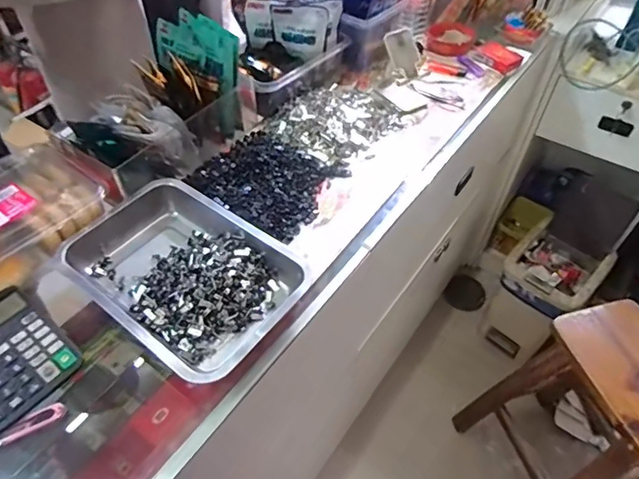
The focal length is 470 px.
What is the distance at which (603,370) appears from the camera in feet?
2.97

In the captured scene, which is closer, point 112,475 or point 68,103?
point 112,475

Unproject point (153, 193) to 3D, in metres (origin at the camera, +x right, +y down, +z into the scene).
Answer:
(-0.251, -0.069, 0.699)

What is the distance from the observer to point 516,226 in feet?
5.51

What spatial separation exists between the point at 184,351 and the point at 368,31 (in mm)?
696

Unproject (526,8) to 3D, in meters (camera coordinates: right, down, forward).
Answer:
(0.474, -0.529, 1.082)

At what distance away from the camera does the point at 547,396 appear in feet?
4.56

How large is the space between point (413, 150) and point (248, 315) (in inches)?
17.02

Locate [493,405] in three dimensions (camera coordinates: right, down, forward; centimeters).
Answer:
(44.1, 42.0, 119.2)

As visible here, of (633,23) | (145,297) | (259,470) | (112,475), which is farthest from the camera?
(633,23)

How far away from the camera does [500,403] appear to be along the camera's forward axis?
1175mm

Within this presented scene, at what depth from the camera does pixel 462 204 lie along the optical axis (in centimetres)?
111.9

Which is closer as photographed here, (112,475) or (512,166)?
(112,475)

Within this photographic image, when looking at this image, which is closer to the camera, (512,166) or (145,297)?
(145,297)

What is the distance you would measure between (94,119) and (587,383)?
1014 mm

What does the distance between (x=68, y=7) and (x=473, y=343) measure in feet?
4.68

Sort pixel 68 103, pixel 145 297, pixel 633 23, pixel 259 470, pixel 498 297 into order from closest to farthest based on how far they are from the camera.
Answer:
pixel 145 297, pixel 259 470, pixel 68 103, pixel 633 23, pixel 498 297

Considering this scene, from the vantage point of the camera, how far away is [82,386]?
2.313 ft

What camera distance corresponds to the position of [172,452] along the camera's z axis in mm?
532

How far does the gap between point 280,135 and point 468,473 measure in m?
1.11

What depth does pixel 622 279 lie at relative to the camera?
1.60 m

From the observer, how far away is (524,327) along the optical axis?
1.50 metres

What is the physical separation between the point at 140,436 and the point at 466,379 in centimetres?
118.1
